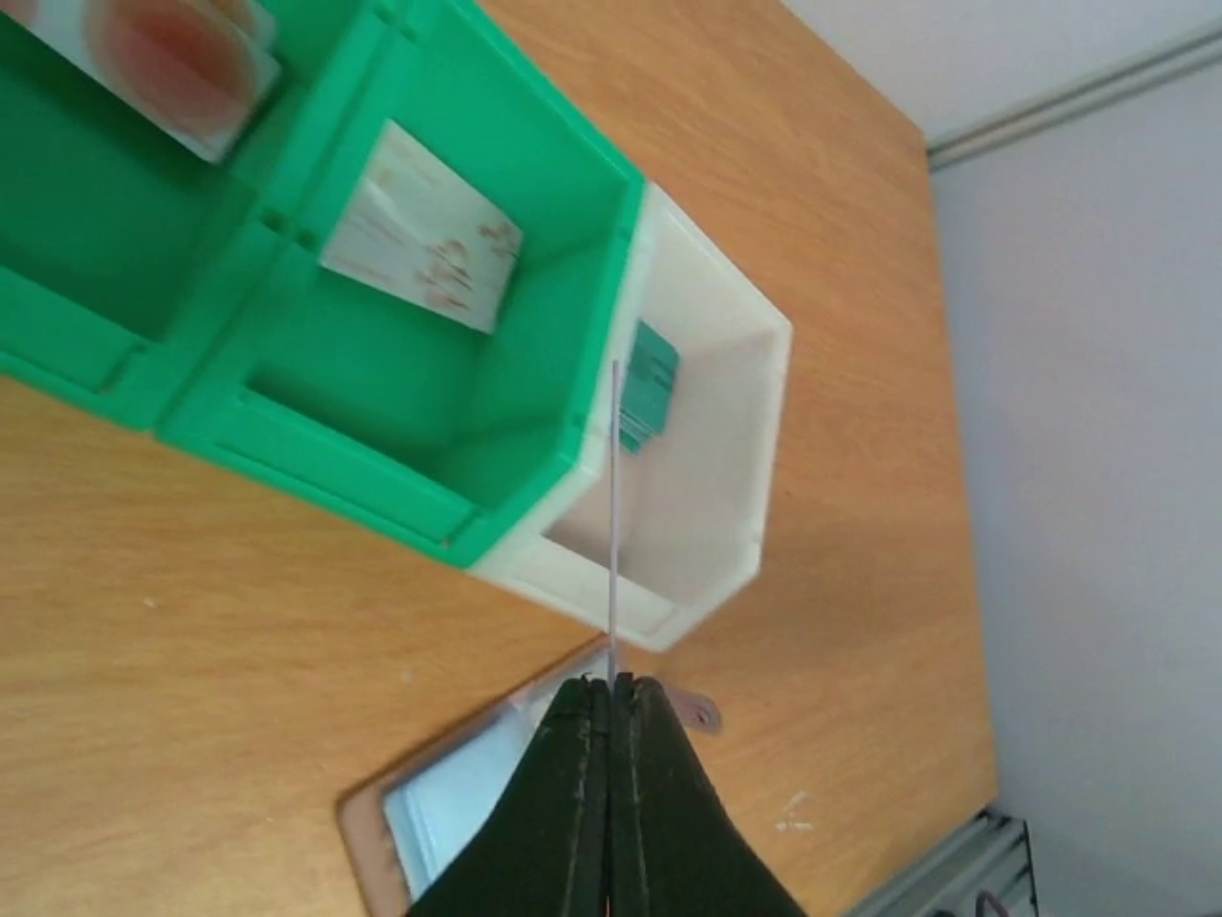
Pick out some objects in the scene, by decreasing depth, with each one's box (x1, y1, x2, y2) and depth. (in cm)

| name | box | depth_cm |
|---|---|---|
| white plastic bin | [474, 185, 792, 651] | 37.9 |
| green plastic bin | [160, 0, 643, 567] | 32.1 |
| white printed packet | [321, 122, 523, 332] | 31.4 |
| brown tray | [336, 638, 609, 917] | 27.8 |
| white printed packet | [21, 0, 279, 162] | 25.3 |
| green plastic bin | [0, 0, 407, 428] | 24.7 |

